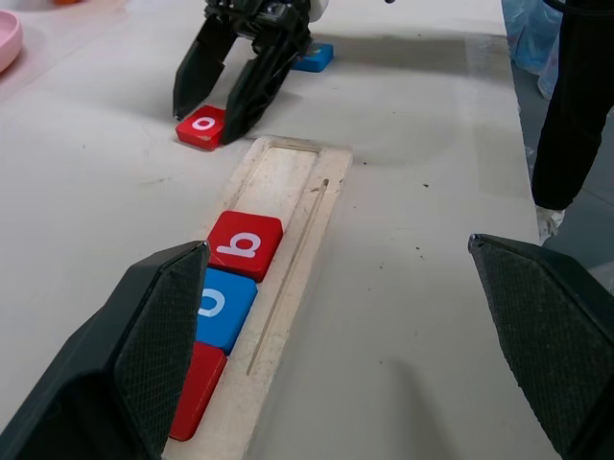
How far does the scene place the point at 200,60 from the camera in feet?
0.802

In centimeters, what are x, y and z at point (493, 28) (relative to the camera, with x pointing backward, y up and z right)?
(-32.8, 17.7, 16.4)

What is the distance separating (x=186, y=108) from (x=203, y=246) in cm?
18.2

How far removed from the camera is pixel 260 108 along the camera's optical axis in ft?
0.777

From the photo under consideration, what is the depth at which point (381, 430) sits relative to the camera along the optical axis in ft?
0.407

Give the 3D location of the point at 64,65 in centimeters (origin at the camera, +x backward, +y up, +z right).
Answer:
(-32.3, 14.2, -21.0)

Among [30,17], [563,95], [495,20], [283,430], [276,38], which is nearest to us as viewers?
[283,430]

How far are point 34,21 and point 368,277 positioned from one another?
1.533 ft

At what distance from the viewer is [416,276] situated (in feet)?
0.532

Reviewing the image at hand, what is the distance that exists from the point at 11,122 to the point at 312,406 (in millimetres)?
287

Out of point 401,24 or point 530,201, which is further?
point 401,24

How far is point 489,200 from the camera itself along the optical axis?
0.624 ft

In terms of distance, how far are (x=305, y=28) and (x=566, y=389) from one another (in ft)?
0.757

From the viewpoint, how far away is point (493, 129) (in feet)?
0.755

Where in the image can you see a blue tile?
(312, 57)

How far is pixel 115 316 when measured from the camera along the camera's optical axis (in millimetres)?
64

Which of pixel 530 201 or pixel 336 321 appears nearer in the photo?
pixel 336 321

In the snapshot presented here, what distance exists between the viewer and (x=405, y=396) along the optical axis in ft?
0.428
